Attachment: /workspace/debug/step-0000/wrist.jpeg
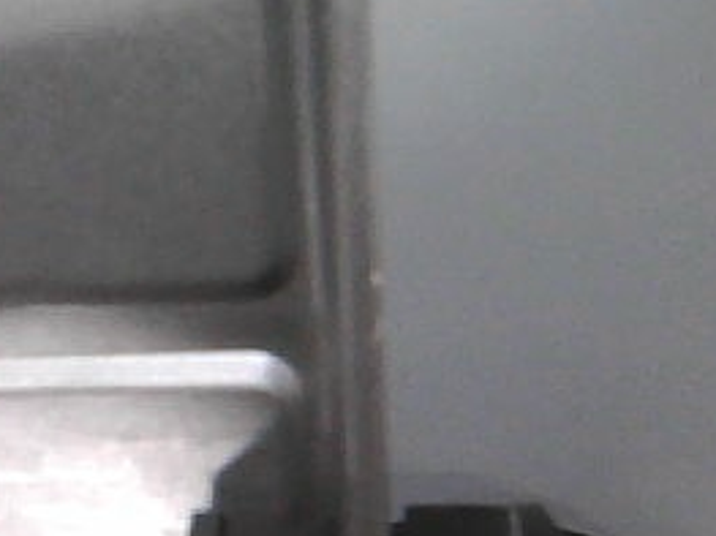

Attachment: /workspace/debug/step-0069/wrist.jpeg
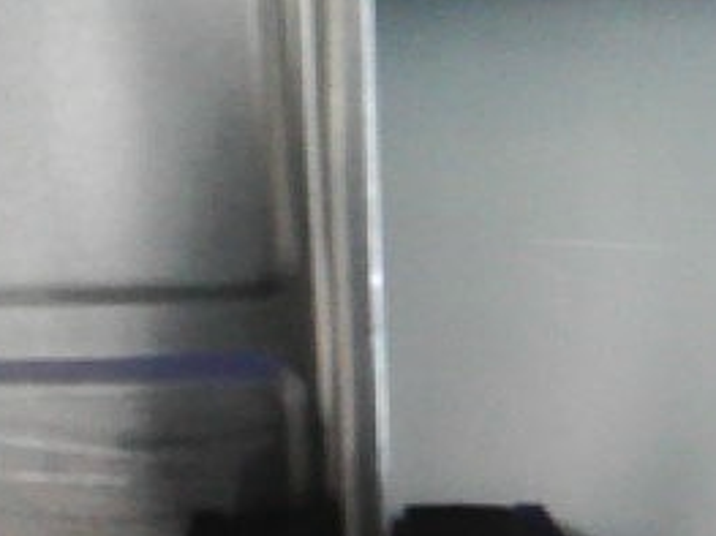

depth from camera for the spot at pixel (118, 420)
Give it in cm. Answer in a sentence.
I'd say 12.9 cm.
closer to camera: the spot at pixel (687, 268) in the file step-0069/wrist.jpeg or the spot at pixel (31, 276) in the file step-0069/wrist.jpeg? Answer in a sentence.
It looks like the spot at pixel (31, 276) in the file step-0069/wrist.jpeg is nearer.
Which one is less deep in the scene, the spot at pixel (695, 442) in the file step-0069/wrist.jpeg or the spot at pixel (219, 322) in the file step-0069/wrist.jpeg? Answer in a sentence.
The spot at pixel (219, 322) in the file step-0069/wrist.jpeg is the nearer one.
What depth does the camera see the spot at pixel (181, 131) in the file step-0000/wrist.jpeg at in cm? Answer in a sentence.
Its depth is about 13.1 cm.
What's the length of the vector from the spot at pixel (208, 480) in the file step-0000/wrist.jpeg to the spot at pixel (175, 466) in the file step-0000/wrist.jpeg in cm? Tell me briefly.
Somewhere around 0.4 cm.
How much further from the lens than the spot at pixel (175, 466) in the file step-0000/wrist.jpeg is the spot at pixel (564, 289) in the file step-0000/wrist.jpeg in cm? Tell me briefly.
Approximately 87.0 cm.
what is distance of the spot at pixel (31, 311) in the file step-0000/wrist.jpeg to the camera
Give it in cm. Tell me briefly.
Maybe 13.5 cm.
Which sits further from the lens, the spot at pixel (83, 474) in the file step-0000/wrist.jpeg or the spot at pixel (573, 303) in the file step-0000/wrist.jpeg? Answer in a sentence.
The spot at pixel (573, 303) in the file step-0000/wrist.jpeg is further.
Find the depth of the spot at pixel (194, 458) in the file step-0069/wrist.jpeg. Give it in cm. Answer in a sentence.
It's 13.0 cm away.
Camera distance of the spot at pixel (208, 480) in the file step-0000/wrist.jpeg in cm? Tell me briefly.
13.7 cm, roughly.
